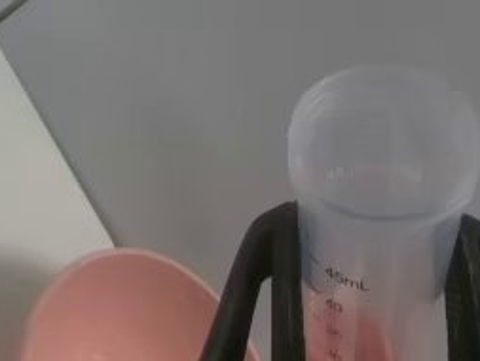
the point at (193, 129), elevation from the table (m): 0.08
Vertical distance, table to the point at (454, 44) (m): 0.22
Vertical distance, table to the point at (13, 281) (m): 0.00
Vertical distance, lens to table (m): 0.24
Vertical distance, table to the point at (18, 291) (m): 0.00
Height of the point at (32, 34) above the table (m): 0.02
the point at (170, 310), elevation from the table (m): 0.06
